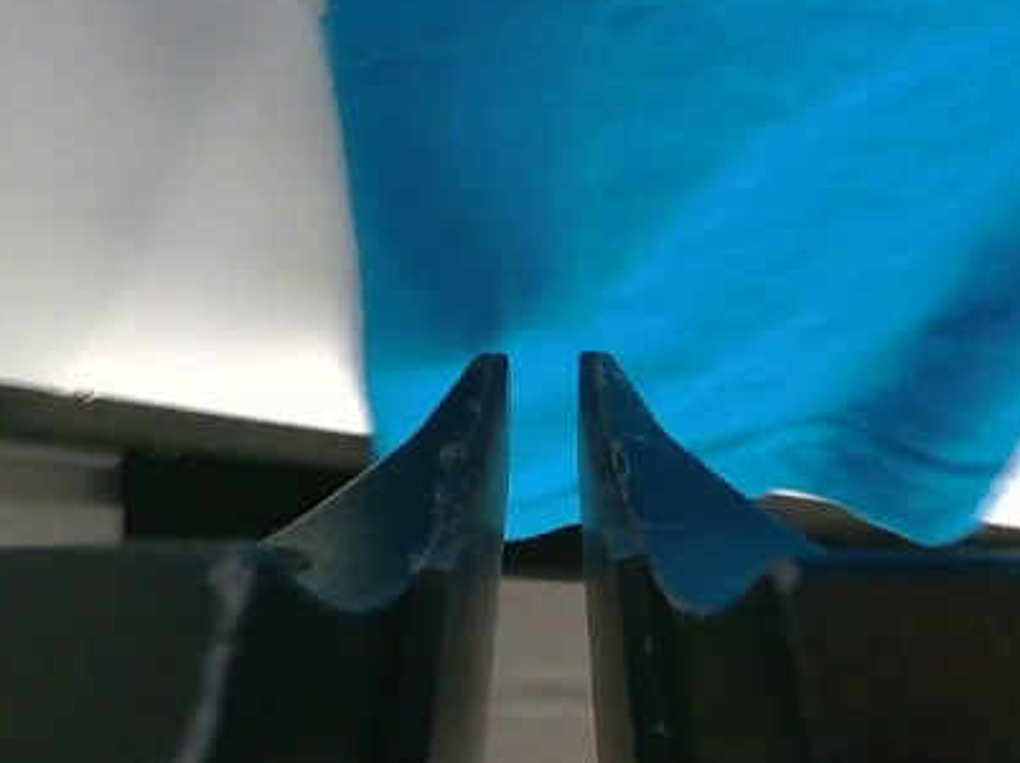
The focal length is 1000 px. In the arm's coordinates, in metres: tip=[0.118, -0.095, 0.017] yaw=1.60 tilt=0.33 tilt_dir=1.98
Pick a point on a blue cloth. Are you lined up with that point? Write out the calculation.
Blue cloth: at (833, 21)
Where the gripper would land: (525, 343)
Error right in the picture ≈ 0.041 m
Error up in the picture ≈ 0.050 m
Picture right, in the arm's axes = (cos(yaw), sin(yaw)) = (cos(1.60), sin(1.60)) = (-0.029, 1.000)
Picture up, in the arm's axes = (-sin(yaw), cos(yaw)) = (-1.000, -0.029)
Move = error right * picture right + error up * picture up = 0.041 * (-0.029, 1.000) + 0.050 * (-1.000, -0.029) = (-0.051, 0.040) m
New position = tip + move = (0.118, -0.095) + (-0.051, 0.040) = (0.067, -0.055) m
Distance to move = sqrt((-0.051)^2 + 0.040^2) = 0.065 m
Lined up (within 0.02 m)? 0.065 >= 0.02, so no
